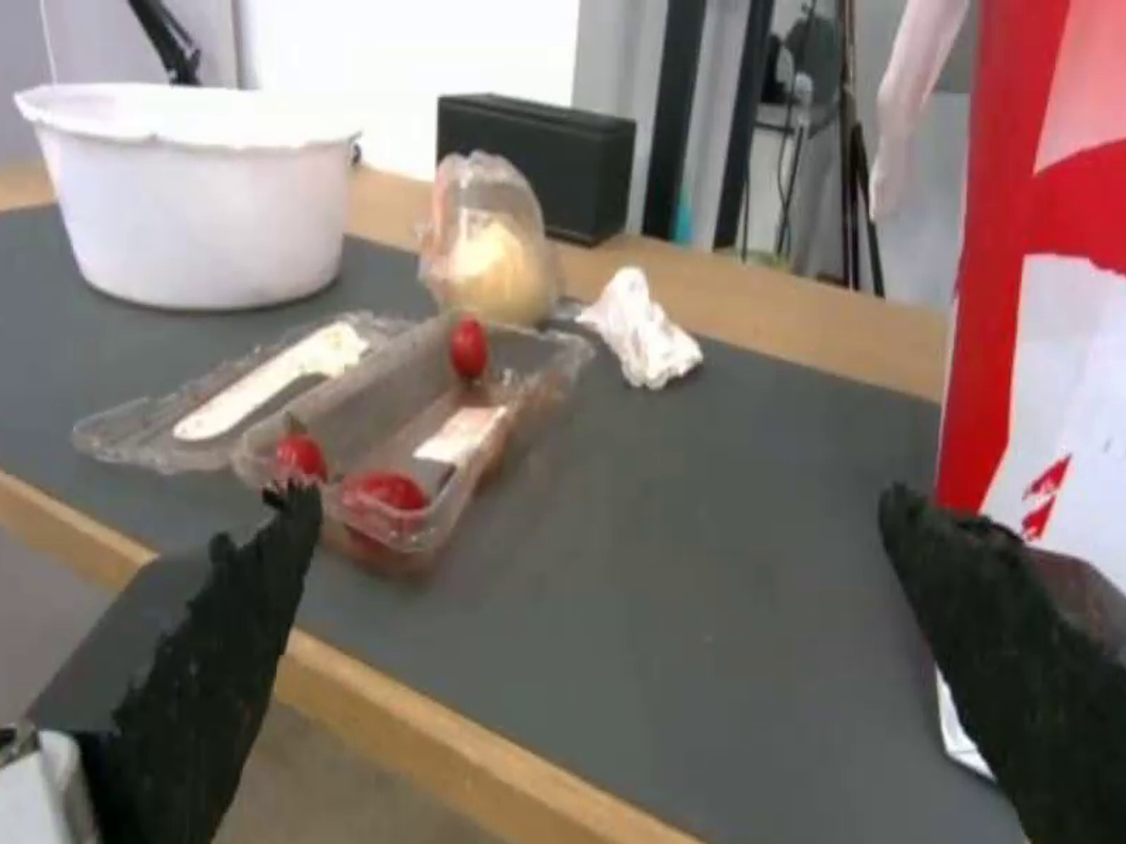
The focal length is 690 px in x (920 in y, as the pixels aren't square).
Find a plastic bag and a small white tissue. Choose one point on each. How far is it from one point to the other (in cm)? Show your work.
Plastic bag: pixel (488, 258), depth ≈ 49.1 cm
Small white tissue: pixel (654, 350), depth ≈ 47.2 cm
Difference across the image ≈ 12.7 cm
Depth difference = 49.1 - 47.2 = 1.9 cm
Straight-line distance = √(difference across the image² + depth difference²) = √(12.7² + 1.9²) = 12.8 cm
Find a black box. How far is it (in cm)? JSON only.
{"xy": [573, 153], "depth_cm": 73.8}
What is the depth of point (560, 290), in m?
0.538
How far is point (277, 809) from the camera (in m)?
1.177
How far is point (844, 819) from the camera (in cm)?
23.1
